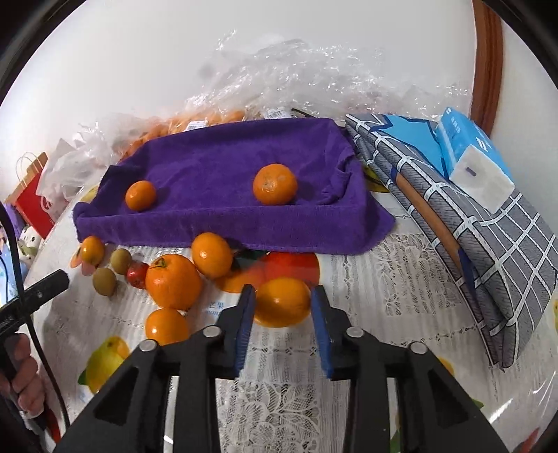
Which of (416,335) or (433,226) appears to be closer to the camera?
(416,335)

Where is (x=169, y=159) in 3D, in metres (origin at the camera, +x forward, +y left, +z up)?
(0.305, 0.190, 0.130)

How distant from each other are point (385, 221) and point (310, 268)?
0.273 feet

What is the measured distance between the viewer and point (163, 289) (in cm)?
12.6

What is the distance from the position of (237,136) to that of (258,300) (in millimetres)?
269

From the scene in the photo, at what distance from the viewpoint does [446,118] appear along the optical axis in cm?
21.4

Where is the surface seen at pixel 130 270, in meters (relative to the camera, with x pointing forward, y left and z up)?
(0.149, 0.131, -0.028)

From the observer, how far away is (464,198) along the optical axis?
16.1 cm

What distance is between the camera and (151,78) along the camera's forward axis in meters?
0.333

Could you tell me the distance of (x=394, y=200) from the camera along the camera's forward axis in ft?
0.678

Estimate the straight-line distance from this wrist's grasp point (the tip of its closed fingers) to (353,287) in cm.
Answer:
5.4

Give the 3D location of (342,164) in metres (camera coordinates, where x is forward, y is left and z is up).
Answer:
(0.188, -0.055, 0.068)

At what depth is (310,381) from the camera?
11.0cm

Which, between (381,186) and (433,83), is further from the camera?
(433,83)

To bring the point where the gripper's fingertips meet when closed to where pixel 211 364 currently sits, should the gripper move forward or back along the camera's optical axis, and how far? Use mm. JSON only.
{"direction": "back", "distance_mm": 66}

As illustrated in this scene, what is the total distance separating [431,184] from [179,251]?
23.4 cm

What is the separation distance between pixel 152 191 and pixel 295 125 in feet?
0.718

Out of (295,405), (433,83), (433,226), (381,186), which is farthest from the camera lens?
(433,83)

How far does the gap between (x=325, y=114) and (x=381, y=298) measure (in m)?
0.295

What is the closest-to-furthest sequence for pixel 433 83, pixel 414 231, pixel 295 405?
pixel 295 405 → pixel 414 231 → pixel 433 83

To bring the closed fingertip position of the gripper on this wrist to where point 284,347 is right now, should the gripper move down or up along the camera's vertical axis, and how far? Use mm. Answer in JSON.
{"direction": "down", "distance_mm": 35}

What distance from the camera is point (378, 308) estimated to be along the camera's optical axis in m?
0.136

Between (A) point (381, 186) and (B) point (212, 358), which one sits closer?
(B) point (212, 358)

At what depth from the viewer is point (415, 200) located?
171mm

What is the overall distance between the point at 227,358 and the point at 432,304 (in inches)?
5.94

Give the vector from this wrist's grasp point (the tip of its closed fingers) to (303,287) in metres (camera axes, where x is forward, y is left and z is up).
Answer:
(0.002, -0.012, 0.005)

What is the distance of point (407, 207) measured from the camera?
0.187 meters
